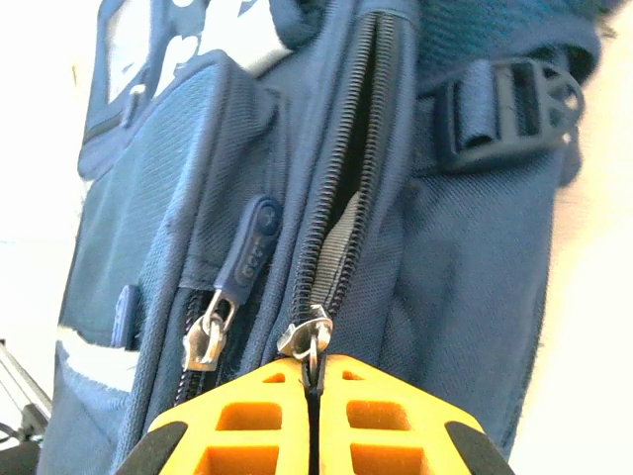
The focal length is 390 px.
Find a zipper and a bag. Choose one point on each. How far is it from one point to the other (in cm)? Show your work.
Zipper: pixel (348, 187), depth ≈ 9.6 cm
Bag: pixel (315, 163), depth ≈ 9.6 cm
Difference in the image plane ≈ 1.0 cm
Depth difference = 9.6 - 9.6 = 0.0 cm
Distance = sqrt(difference in the image plane^2 + depth difference^2) = sqrt(1.0^2 + 0.0^2) = 1.0 cm
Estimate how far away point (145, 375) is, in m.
0.10
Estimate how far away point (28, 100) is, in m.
0.52
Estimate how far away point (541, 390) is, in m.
0.16
